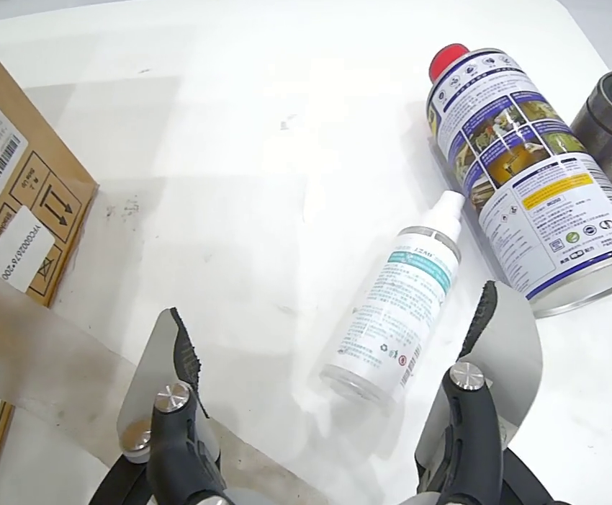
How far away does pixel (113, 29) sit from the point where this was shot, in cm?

Depth: 38.9 cm.

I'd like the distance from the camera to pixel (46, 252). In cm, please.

It's about 22.3 cm away.

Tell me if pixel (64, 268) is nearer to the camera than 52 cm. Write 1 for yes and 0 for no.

1

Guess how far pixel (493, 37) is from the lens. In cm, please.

Roughly 33.2 cm from the viewpoint.

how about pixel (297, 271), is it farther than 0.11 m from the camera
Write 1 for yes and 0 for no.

1

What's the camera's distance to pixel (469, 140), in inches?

The depth is 7.6 in.

